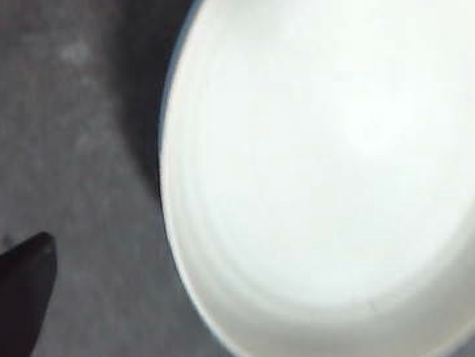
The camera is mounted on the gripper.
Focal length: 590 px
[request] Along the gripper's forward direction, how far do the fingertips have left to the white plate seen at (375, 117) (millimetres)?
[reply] About 126 millimetres.
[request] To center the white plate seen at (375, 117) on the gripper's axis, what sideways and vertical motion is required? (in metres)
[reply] Move the gripper 0.039 metres right and 0.022 metres down.
